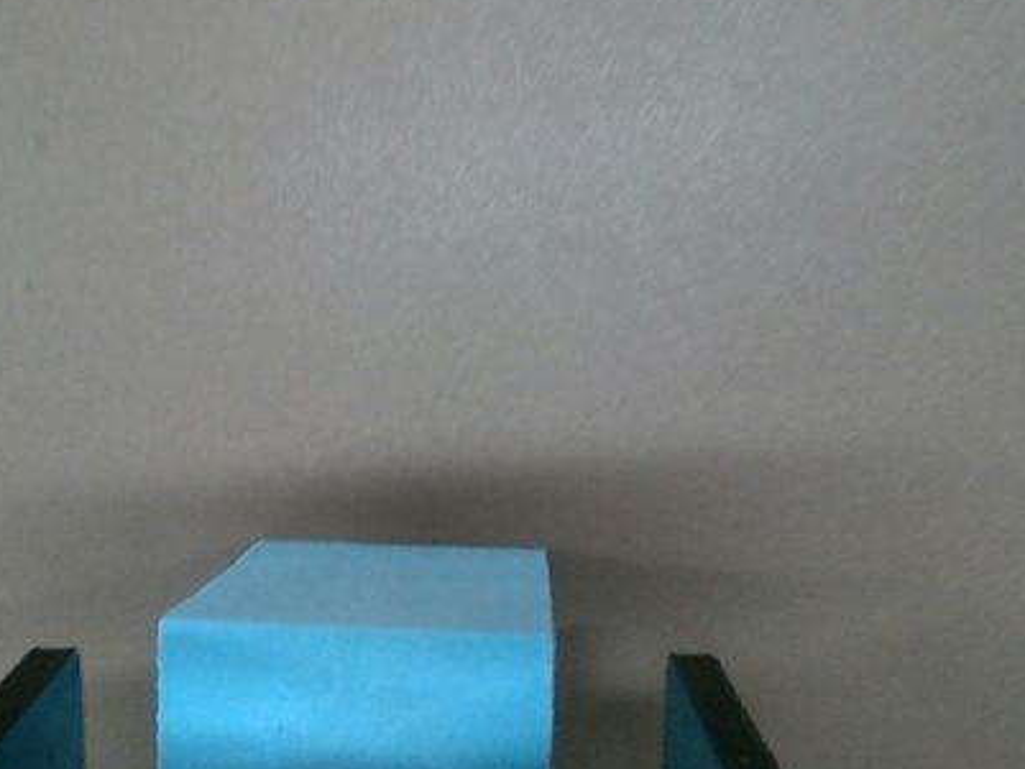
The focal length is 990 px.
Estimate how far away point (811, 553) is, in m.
0.196
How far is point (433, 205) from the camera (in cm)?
20.2
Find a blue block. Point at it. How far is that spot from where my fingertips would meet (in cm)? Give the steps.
Where the fingertips would meet: pixel (377, 674), depth ≈ 16.4 cm
Blue block: pixel (356, 691), depth ≈ 14.0 cm
Ahead = object depth - fingertip depth = 14.0 - 16.4 = -2.4 cm
Right of the fingertips ≈ -0.1 cm
Down from the fingertips ≈ -0.7 cm
Straight-line distance = sqrt(ahead^2 + right^2 + down^2) = sqrt((-2.4)^2 + (-0.1)^2 + (-0.7)^2) = 2.5 cm
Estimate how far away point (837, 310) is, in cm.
19.7
